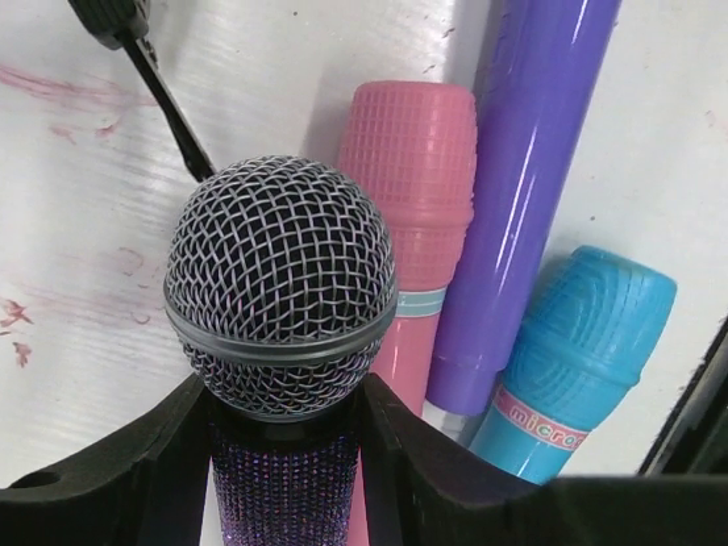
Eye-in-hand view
the microphone at (279, 303) fingertip range: 5.8 cm
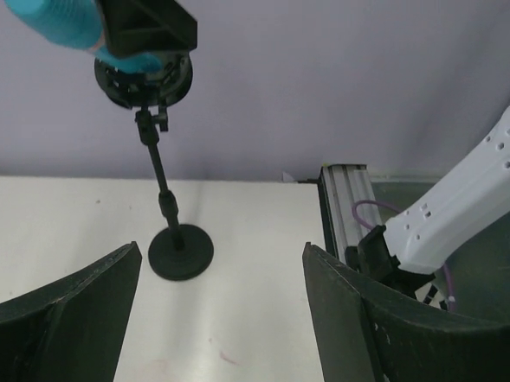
the mount at (142, 78) fingertip range: 27.5 cm
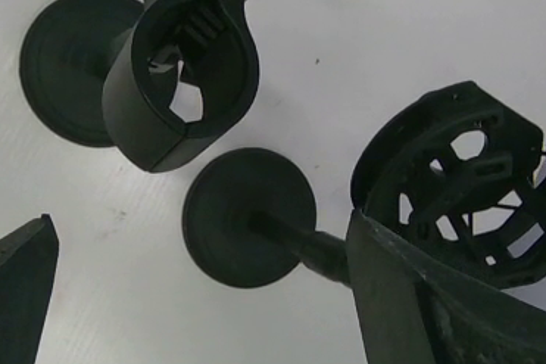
the shock-mount stand at (471, 180) fingertip range: 13.0 cm
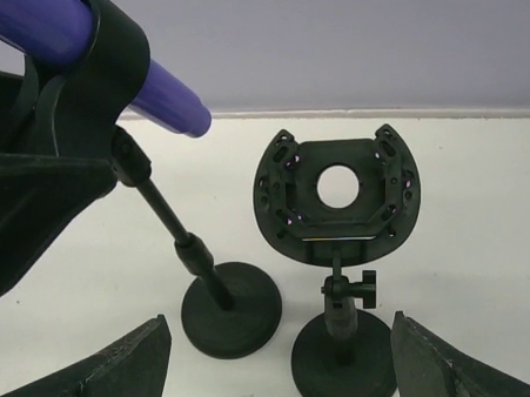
the empty shock-mount stand at (335, 195) fingertip range: 42.7 cm
